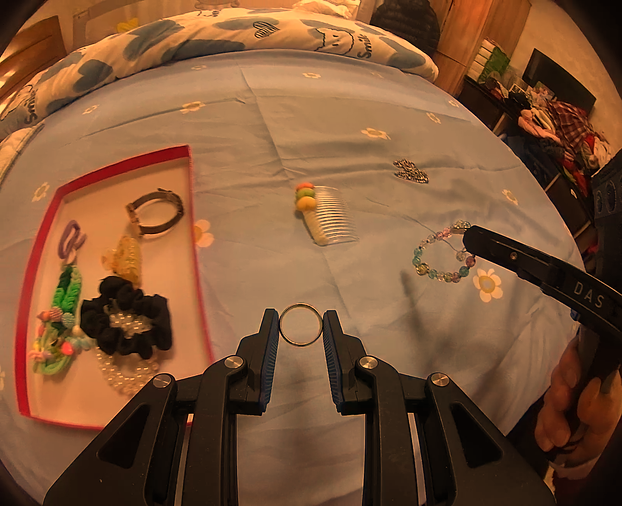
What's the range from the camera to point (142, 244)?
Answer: I'd say 19.6 cm.
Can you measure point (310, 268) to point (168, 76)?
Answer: About 67.7 cm.
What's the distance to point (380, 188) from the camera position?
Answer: Point (380, 188) sits about 28.8 cm away.
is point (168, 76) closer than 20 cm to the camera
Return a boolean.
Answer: False
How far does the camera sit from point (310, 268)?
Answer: Maybe 20.9 cm.
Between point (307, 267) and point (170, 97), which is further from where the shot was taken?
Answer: Point (170, 97) is further away.
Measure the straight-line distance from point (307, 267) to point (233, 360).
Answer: ~13.5 cm
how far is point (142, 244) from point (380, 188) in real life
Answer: About 28.1 cm.
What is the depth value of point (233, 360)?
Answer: Roughly 8.1 cm from the viewpoint.
